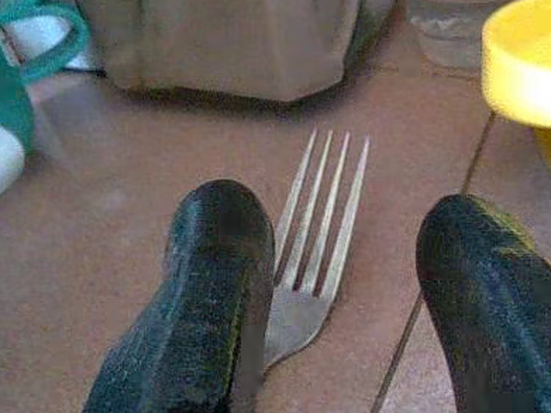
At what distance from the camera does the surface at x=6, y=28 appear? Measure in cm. Approx. 23.7 centimeters
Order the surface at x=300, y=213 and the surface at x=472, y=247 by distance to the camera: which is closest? The surface at x=472, y=247
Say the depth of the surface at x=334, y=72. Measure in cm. Approx. 21.4 centimeters
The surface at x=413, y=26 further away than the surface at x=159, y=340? Yes
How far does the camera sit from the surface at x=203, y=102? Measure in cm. Approx. 24.5 centimeters
